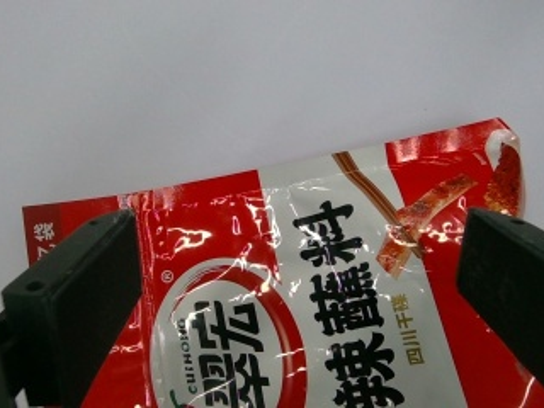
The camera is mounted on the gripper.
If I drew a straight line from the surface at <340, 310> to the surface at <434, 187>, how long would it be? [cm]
6.4
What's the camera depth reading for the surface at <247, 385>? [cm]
14.8
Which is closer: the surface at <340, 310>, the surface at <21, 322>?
surface at <21, 322>
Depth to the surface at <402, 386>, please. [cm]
14.1
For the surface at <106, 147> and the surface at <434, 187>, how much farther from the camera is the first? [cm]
3.4
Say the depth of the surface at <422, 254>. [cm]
14.8
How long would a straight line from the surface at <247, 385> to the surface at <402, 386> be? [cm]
6.0
